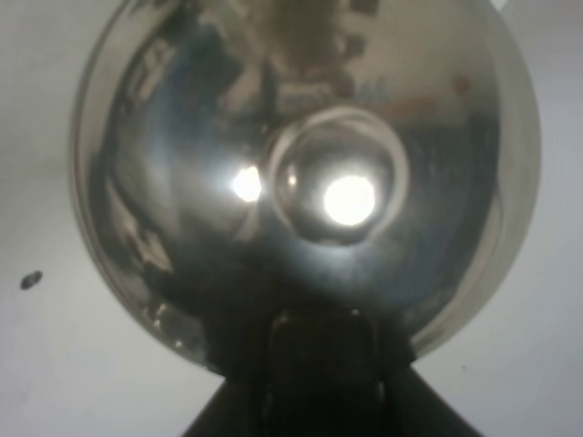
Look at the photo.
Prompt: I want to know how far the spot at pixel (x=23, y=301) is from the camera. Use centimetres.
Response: Maybe 24.2cm.

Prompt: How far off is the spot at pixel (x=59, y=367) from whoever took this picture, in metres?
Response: Close to 0.293m.

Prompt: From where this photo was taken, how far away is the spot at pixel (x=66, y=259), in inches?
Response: Around 9.5in.

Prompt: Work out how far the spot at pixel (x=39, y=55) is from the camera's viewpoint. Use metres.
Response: The spot at pixel (x=39, y=55) sits about 0.172m away.

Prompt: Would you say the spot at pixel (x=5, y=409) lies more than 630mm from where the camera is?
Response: no

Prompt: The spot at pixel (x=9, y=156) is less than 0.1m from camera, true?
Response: no

